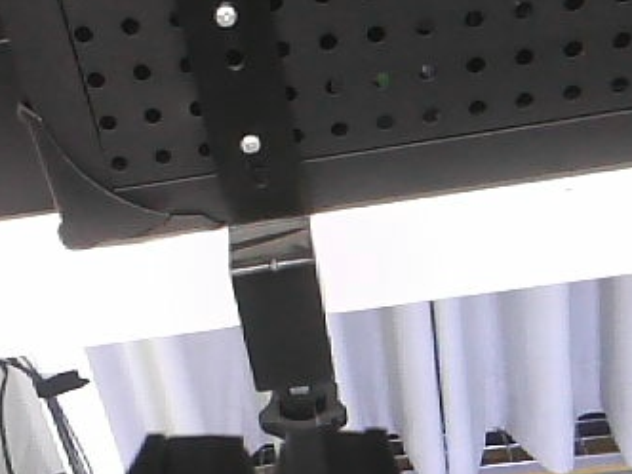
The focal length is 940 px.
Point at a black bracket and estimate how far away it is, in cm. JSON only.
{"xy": [223, 12], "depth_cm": 31.0}
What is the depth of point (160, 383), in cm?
130.3
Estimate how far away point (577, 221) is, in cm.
32.9
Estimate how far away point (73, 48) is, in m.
0.320
